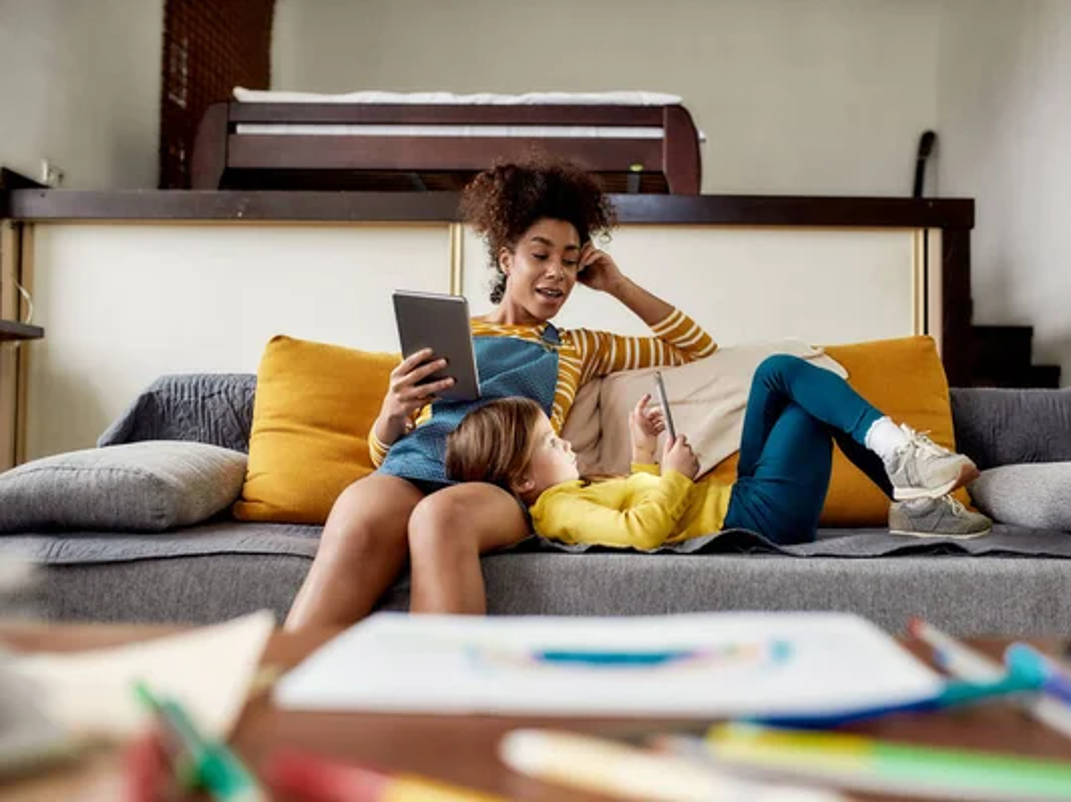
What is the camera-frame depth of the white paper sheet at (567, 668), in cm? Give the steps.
Edges: (282, 676), (939, 676)
Real size parallel to the image plane ≈ 31.7 cm
Size in the image = 939 − 282 = 657 px
Focal length ≈ 1010 px
Distance from the camera = focal length × real size / size in the image = 1010 × 31.7 / 657 = 48.7 cm
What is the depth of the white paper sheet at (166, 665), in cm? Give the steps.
Edges: (13, 667), (274, 621)
Real size parallel to the image plane ≈ 13.0 cm
Size in the image = √((274 − 13)² + (667 − 621)²) = 265 px
Distance from the camera = focal length × real size / size in the image = 1010 × 13.0 / 265 = 49.5 cm
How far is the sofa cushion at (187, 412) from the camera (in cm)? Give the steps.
Edges: (101, 435), (248, 442)
Real size parallel to the image plane ≈ 31.0 cm
Size in the image = √((248 − 101)² + (442 − 435)²) = 147 px
Distance from the camera = focal length × real size / size in the image = 1010 × 31.0 / 147 = 213.0 cm
